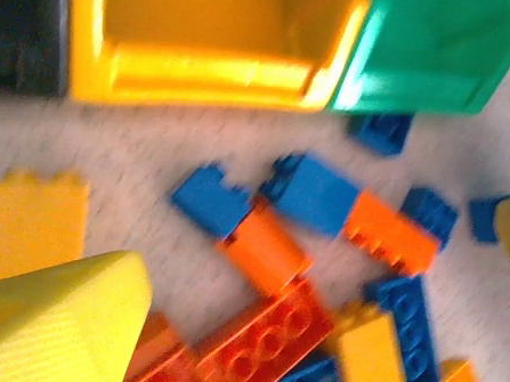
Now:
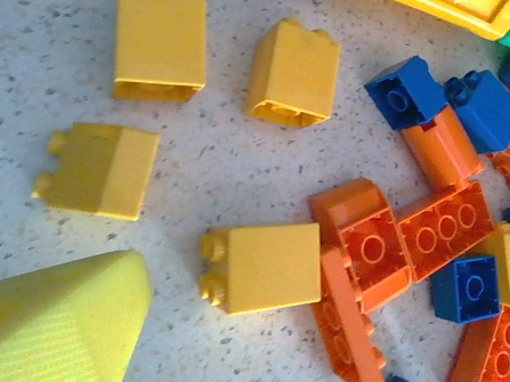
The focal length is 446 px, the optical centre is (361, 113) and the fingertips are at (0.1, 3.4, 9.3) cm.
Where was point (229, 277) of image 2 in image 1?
out of view
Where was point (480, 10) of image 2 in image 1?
[289, 85]
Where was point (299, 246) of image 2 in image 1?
out of view
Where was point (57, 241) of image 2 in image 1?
out of view
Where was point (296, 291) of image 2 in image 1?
out of view
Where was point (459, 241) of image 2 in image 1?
[287, 354]
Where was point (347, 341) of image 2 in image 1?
out of view
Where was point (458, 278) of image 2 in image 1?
out of view
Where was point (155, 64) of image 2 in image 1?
out of view
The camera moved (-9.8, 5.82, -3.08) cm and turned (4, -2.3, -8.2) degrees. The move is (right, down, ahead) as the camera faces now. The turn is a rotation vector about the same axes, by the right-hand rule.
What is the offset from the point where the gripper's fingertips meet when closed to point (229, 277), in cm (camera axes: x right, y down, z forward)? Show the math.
Match in image 1: out of view, so can't triangulate
Depth by eye ≈ 16.5 cm
Right of the camera = (x − centre x) × depth / focal length = (229 − 361) × 16.5 / 446 = -4.9 cm
Down from the camera = (y − centre y) × depth / focal length = (277 − 113) × 16.5 / 446 = 6.1 cm
From the fingertips = (right, down, depth) − fingertips = (-4.9, 6.1, 16.5) − (0.1, 3.4, 9.3) = (-5.0, 2.7, 7.2) cm
Would closing now pinch that exact spot? no
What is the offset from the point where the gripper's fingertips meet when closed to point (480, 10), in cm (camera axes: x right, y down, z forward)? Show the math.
Match in image 1: (289, 85)
Lens distortion: small
Corrected for the turn = (289, 85) rotated by (-4, 2.3, 8.2) degrees = (310, 108)
Shift in x = 310 − 480 = -170 px
Pixels from centre = 310 − 361 = -51 px
Depth = (focal length × move right − pixels from centre × move ahead) / shift = (446 × (-9.8) − (-51) × (-3.08)) / (-170) = (-4370.8 − 157.08) / (-170) = -4527.88 / (-170) = 26.6 cm
Right of the camera = (x − centre x) × depth / focal length = (480 − 361) × 26.6 / 446 = 7.1 cm
Down from the camera = (y − centre y) × depth / focal length = (10 − 113) × 26.6 / 446 = -6.1 cm
From the fingertips = (right, down, depth) − fingertips = (7.1, -6.1, 26.6) − (0.1, 3.4, 9.3) = (7.0, -9.5, 17.3) cm
Would closing now pinch that exact spot? no
